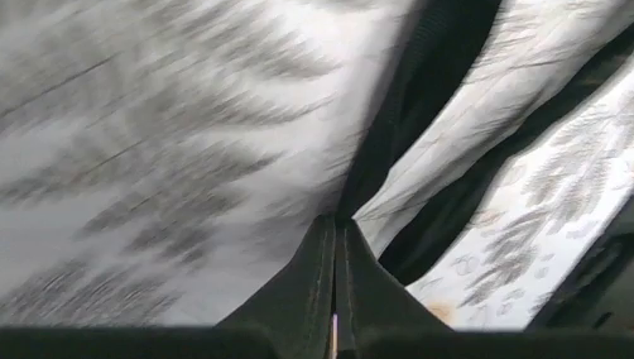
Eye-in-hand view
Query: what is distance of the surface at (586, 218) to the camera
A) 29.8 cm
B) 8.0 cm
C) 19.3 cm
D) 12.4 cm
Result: C
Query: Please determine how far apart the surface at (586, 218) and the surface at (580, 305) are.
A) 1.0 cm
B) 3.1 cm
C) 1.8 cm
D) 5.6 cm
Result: D
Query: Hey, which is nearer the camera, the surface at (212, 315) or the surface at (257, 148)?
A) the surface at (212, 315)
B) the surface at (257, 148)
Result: B
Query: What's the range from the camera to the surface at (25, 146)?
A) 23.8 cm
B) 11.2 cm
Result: B
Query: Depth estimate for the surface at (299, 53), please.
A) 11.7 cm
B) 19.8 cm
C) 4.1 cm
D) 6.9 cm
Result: A
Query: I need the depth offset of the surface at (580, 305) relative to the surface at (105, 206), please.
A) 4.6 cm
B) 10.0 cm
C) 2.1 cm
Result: B
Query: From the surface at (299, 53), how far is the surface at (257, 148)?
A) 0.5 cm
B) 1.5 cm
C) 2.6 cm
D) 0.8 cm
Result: C
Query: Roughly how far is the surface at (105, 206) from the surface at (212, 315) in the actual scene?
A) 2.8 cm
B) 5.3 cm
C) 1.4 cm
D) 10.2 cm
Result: B
